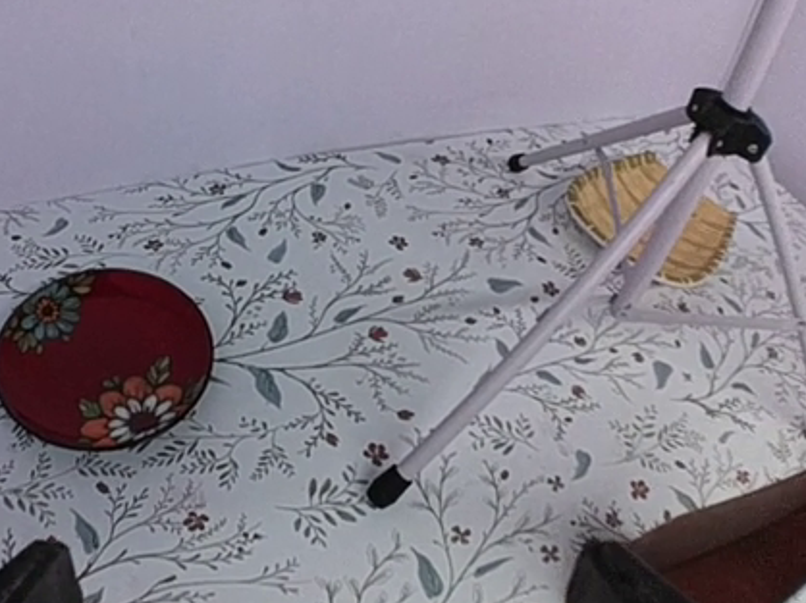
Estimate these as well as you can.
[request] Gripper shoves the red disc sideways, camera view: which way does it go, right or left?
[reply] left
[request] If the red disc is the target, is a rightward correction in the camera view the wrong move?
[reply] yes
